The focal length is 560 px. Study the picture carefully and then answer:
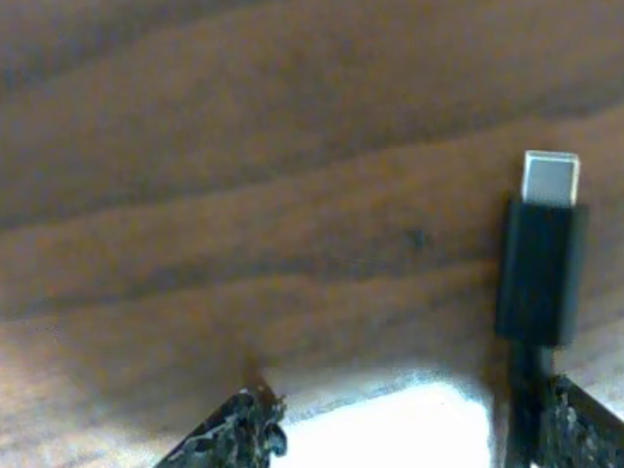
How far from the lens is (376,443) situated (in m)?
0.098

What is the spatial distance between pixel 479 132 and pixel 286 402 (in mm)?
56

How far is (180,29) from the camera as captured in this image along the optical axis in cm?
8.4

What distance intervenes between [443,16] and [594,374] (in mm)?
65

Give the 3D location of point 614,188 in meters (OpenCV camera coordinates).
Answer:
(0.048, -0.007, 0.083)

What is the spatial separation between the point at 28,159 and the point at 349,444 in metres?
0.071

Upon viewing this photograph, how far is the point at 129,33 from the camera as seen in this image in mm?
85

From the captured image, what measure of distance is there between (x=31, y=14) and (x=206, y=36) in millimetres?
25

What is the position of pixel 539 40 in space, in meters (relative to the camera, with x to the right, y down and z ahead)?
(0.034, -0.029, 0.079)

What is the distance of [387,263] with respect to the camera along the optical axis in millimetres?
90

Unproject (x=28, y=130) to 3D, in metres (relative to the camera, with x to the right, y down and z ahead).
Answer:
(-0.043, -0.016, 0.090)

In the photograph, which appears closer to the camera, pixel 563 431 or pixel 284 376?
pixel 563 431

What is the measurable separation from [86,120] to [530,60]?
6.8 centimetres

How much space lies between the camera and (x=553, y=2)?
78 millimetres

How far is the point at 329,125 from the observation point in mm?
86

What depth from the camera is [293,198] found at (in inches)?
3.50

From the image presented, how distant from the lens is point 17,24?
0.087 metres

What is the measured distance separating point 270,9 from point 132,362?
62mm

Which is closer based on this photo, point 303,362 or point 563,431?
point 563,431

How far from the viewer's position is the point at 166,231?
9.2cm
